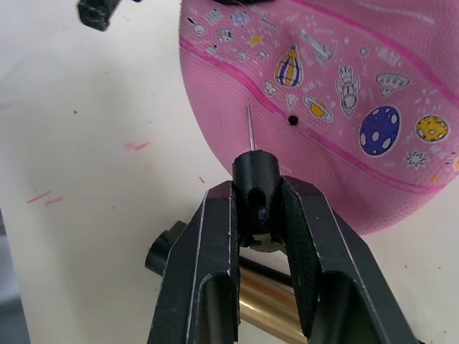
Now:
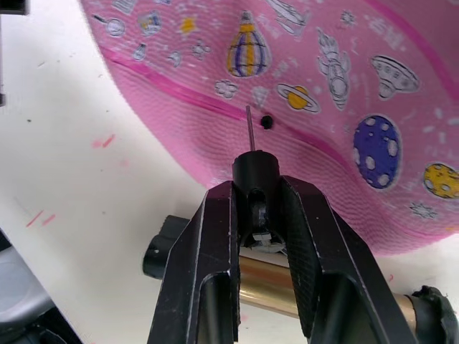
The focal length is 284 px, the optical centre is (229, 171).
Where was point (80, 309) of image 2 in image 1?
[46, 303]
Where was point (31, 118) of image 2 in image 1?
[78, 110]
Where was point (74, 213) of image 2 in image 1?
[82, 201]
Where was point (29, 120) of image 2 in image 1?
[75, 112]
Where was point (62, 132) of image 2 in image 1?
[101, 129]
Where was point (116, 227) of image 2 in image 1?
[121, 223]
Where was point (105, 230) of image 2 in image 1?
[108, 224]
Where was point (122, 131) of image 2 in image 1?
[158, 141]
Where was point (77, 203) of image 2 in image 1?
[89, 193]
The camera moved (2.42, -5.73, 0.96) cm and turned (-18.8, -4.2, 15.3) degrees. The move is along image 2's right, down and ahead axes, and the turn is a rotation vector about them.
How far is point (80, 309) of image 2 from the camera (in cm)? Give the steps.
Match in image 1: (46, 303)
Lens distortion: small
Corrected for the turn = (46, 303) rotated by (18.8, 4.2, -15.3) degrees = (115, 233)
Disparity in y = 233 - 309 = -76 px
Pixels from centre = 233 - 171 = 62 px
Depth = (focal length * move down - pixels from centre * move ahead) / disparity = (284 * (-5.73) - 62 * 0.96) / (-76) = (-1627.32 - 59.52) / (-76) = -1686.84 / (-76) = 22.2 cm
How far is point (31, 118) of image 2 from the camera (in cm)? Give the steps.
Match in image 1: (78, 110)
Lens distortion: small
Corrected for the turn = (78, 110) rotated by (18.8, 4.2, -15.3) degrees = (65, 52)
Disparity in y = 52 - 118 = -66 px
Pixels from centre = 52 - 171 = -119 px
Depth = (focal length * move down - pixels from centre * move ahead) / disparity = (284 * (-5.73) - (-119) * 0.96) / (-66) = (-1627.32 - (-114.24)) / (-66) = -1513.08 / (-66) = 22.9 cm
